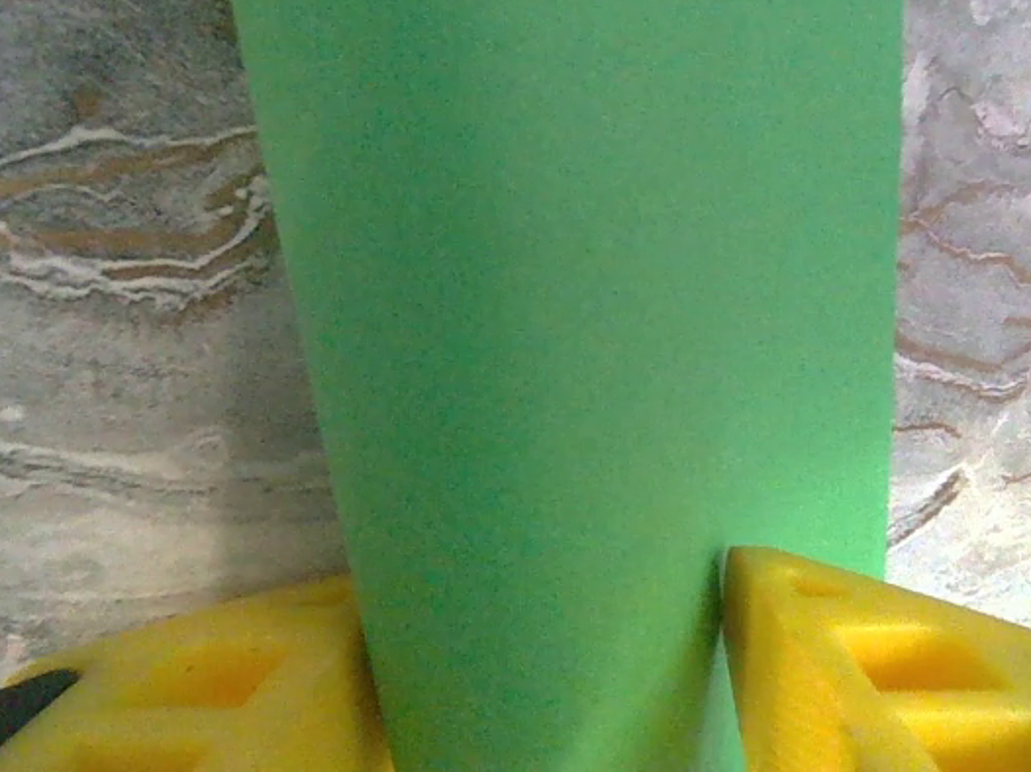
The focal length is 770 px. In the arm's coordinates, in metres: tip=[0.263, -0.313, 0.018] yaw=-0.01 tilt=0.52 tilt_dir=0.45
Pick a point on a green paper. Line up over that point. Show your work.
Green paper: pixel (575, 77)
Spot straight below the gripper: (559, 592)
Error right in the picture: about -0.005 m, after correcting for the viewing angle (in raw pixels, the point is right of the landing spot)
Error up in the picture: about 0.059 m
Picture right, in the arm's axes = (cos(yaw), sin(yaw)) = (cos(-0.01), sin(-0.01)) = (1.000, -0.010)
Picture up, in the arm's axes = (-sin(yaw), cos(yaw)) = (0.010, 1.000)
Move = error right * picture right + error up * picture up = -0.005 * (1.000, -0.010) + 0.059 * (0.010, 1.000) = (-0.004, 0.059) m
Goal = tip + move = (0.263, -0.313) + (-0.004, 0.059) = (0.259, -0.254) m
Length of the move = sqrt((-0.004)^2 + 0.059^2) = 0.059 m
Lined up before the move (within 0.02 m)? 0.059 >= 0.02, so no
